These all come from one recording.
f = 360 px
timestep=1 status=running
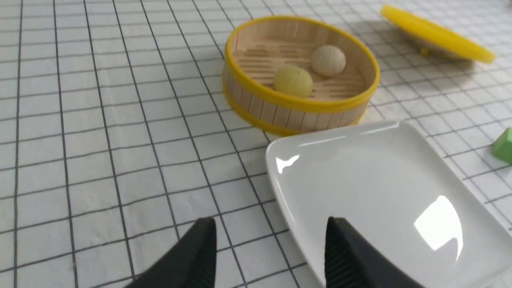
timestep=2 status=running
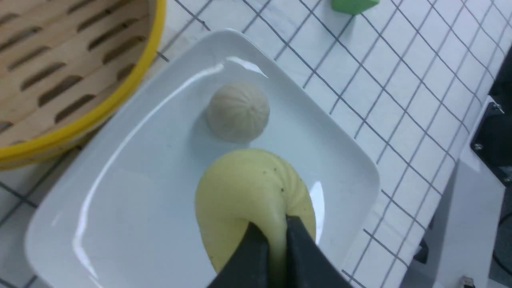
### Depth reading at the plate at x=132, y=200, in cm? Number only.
26.2

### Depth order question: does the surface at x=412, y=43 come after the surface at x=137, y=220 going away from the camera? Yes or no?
Yes.

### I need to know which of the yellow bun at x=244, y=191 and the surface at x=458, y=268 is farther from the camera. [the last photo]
surface at x=458, y=268

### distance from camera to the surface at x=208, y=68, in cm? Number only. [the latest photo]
29.8

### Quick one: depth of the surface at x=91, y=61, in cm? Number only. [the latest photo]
24.2

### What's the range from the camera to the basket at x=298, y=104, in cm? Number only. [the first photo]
44.8

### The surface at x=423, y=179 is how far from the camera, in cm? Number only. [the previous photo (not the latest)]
47.9

